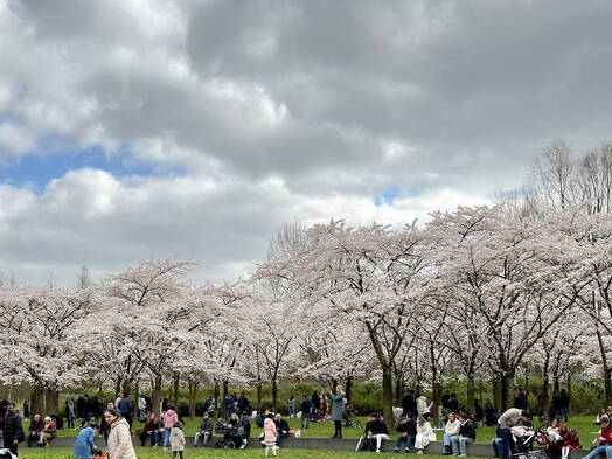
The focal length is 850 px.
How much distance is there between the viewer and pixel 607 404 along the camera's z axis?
26865mm

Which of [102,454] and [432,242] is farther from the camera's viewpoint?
[432,242]

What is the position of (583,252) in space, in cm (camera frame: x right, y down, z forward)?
(801, 70, 2551)

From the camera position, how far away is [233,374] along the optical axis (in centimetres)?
4052

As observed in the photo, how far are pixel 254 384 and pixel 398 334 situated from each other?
20.9 m

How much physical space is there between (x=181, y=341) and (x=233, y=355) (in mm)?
8010

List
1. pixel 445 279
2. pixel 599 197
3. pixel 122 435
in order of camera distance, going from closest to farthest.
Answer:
pixel 122 435, pixel 445 279, pixel 599 197

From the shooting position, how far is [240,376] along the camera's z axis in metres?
41.4

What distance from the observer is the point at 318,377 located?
4375 cm

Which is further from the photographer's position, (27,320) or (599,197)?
(599,197)

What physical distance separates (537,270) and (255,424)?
12.2 meters

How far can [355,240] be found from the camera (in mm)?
29677

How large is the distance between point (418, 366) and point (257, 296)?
10.8m

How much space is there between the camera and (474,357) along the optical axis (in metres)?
31.6

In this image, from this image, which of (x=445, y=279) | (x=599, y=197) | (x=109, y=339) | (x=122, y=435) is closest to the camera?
(x=122, y=435)

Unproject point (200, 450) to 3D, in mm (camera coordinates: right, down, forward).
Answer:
(-2980, 6223, 23675)

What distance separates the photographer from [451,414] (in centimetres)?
2126

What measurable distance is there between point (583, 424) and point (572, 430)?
12095 millimetres

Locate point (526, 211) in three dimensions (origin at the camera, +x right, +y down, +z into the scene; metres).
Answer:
(11.23, -0.87, 44.88)

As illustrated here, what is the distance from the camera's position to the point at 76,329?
35214 millimetres

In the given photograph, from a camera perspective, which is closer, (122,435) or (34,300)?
(122,435)

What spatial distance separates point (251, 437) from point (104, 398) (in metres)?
24.8

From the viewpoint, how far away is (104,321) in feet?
112
